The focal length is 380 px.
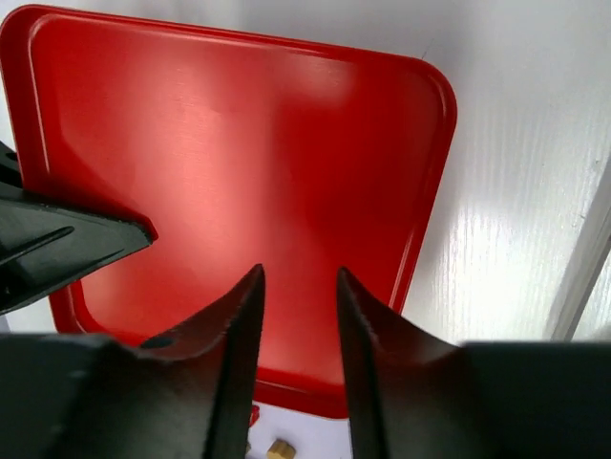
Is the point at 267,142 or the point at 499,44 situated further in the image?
the point at 499,44

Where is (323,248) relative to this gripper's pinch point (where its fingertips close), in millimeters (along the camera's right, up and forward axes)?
(11, 9, 33)

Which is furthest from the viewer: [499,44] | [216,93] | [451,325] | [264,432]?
[264,432]

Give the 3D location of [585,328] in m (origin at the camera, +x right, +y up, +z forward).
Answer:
(0.164, -0.058, 0.217)

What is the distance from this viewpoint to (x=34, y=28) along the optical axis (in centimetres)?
16.2

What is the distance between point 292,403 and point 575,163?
20.3 centimetres

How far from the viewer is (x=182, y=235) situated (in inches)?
7.48

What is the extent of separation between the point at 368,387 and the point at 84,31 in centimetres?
18.0

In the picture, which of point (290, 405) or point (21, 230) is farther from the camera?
point (290, 405)

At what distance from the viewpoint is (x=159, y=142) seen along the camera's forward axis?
0.561 ft

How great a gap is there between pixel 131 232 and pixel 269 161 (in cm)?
8.1

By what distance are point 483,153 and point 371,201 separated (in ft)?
0.31

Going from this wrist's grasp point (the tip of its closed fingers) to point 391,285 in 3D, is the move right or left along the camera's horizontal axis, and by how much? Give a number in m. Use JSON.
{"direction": "right", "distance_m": 0.045}

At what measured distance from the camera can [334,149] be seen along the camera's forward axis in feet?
0.54

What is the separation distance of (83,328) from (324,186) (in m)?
0.18

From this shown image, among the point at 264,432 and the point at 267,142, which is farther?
the point at 264,432

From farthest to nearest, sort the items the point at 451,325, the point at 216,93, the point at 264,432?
the point at 264,432 > the point at 451,325 > the point at 216,93

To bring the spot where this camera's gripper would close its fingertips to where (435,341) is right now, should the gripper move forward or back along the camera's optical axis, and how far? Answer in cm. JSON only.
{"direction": "back", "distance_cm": 7.0}

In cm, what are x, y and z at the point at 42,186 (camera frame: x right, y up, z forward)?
(-13.2, 2.1, 18.5)

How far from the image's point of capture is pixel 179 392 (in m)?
0.05

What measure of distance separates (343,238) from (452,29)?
136 mm

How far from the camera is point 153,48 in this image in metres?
0.16

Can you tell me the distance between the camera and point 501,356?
3.3 cm

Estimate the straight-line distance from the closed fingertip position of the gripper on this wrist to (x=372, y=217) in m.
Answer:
0.05

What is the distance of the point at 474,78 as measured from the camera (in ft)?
0.69

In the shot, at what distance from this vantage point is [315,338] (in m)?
0.20

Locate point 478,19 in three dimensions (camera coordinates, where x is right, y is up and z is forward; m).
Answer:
(0.093, 0.113, 0.200)
